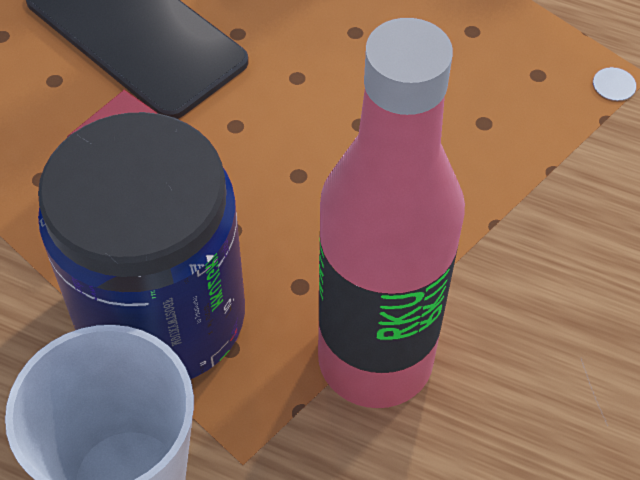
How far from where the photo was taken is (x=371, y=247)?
0.447 m

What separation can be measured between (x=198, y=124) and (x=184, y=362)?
0.171m

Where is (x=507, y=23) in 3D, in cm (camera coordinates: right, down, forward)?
(11.8, -13.7, 71.0)

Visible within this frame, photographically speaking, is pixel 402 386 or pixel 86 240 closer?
pixel 86 240

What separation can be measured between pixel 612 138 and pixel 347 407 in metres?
0.234

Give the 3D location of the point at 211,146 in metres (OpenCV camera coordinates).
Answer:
(-0.049, -0.042, 0.506)

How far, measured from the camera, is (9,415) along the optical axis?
0.469 meters

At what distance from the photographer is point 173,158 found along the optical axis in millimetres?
501

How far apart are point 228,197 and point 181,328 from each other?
0.216 ft

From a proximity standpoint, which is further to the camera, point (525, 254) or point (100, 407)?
point (525, 254)

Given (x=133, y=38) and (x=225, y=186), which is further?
(x=133, y=38)

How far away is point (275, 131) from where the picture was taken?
26.06 inches

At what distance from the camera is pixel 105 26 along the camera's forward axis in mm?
695

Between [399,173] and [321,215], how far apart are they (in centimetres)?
5.3

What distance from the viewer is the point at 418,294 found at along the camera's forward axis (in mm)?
475

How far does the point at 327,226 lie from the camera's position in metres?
0.460

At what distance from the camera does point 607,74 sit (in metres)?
0.685
